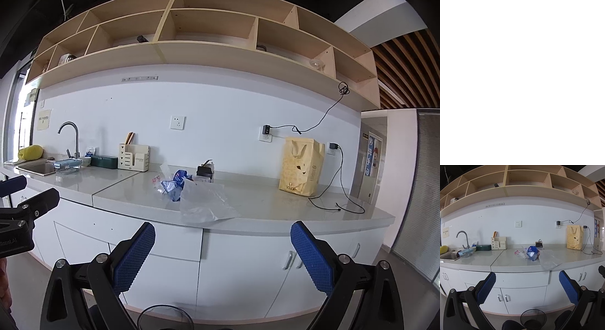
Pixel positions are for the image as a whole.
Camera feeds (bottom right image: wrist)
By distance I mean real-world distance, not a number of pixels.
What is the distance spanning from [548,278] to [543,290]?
0.143 meters

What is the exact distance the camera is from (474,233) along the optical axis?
41.16 inches

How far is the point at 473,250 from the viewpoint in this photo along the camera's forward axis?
920 millimetres

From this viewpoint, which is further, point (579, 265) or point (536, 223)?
point (536, 223)

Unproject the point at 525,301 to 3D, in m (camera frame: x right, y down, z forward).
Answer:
(0.024, 0.534, 0.636)

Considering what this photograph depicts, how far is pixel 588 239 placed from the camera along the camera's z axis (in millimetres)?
1116

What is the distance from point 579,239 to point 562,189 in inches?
34.41

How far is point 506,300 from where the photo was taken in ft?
2.020

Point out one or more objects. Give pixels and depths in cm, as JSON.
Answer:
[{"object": "counter", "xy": [507, 262], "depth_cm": 57.9}]

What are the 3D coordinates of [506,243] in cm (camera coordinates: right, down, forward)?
(-22.0, -5.3, 104.8)

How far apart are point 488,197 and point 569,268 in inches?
51.27

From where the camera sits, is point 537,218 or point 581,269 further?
point 537,218

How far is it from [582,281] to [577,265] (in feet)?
0.952

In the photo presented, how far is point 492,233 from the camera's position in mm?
1060

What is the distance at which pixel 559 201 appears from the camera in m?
0.984

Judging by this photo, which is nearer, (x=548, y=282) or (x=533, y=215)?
(x=548, y=282)

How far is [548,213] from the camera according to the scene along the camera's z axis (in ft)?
3.357

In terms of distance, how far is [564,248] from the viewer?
1.026 metres
